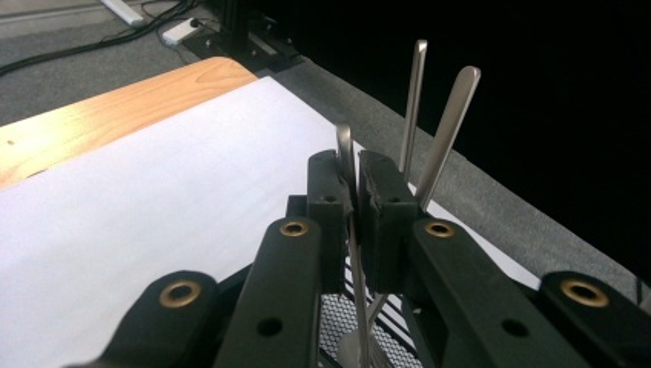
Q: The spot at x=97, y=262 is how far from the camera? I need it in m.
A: 0.216 m.
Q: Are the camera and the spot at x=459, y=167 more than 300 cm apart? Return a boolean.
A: False
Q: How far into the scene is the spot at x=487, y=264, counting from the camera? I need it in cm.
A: 6.3 cm.
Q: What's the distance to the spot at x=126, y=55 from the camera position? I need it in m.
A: 1.303 m.
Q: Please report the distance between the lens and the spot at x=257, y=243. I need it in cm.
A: 25.7 cm.
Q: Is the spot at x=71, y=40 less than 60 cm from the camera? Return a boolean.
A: False
